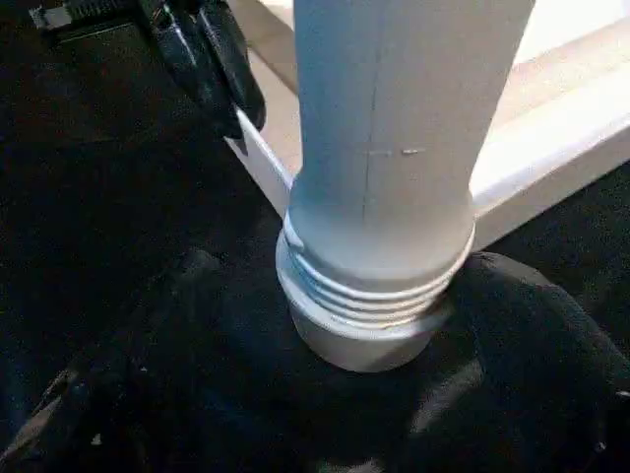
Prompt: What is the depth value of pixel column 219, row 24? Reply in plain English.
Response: That's 15.1 cm.

